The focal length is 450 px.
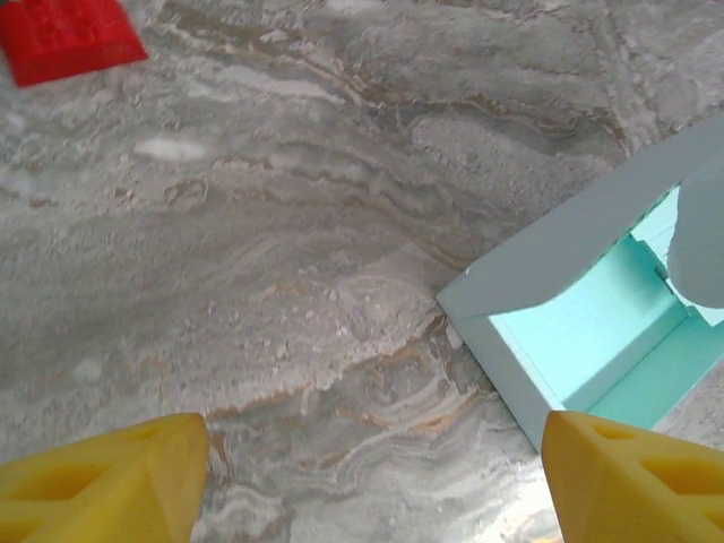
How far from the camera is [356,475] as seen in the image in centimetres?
20.7

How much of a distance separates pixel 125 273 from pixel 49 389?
5.7cm

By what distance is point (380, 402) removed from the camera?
0.720ft

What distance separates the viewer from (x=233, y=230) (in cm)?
22.5

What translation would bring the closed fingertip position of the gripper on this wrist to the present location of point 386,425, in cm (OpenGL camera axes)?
(0.8, -4.0, -12.4)

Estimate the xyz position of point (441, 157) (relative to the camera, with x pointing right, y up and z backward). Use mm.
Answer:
(45, 70, -271)

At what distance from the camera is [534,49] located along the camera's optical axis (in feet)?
1.051

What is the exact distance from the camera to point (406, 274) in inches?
9.57

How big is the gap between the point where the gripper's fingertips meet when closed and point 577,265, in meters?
0.101

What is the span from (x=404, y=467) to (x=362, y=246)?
114mm

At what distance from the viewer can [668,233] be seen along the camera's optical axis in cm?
26.4

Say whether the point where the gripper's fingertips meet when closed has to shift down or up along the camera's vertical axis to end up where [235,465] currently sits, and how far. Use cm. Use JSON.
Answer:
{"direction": "down", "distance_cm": 5.0}

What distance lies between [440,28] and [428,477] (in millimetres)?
282

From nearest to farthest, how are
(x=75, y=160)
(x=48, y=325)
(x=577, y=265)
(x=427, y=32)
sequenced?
(x=577, y=265) → (x=48, y=325) → (x=75, y=160) → (x=427, y=32)

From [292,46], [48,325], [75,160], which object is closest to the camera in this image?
[48,325]

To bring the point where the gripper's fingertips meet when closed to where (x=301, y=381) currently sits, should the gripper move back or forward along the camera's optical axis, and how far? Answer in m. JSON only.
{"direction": "forward", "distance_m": 0.120}

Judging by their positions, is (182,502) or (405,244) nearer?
(182,502)

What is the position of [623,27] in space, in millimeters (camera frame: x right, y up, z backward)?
(207, 197, -354)

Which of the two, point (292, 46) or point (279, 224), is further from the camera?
point (292, 46)

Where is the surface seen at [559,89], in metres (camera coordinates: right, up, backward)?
(0.137, 0.130, -0.315)

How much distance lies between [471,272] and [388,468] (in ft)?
0.343

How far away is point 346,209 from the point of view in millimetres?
245

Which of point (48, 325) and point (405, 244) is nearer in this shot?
point (48, 325)

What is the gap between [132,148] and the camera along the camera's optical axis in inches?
8.81

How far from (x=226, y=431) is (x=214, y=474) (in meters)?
0.018

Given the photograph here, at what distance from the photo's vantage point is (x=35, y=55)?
0.209m
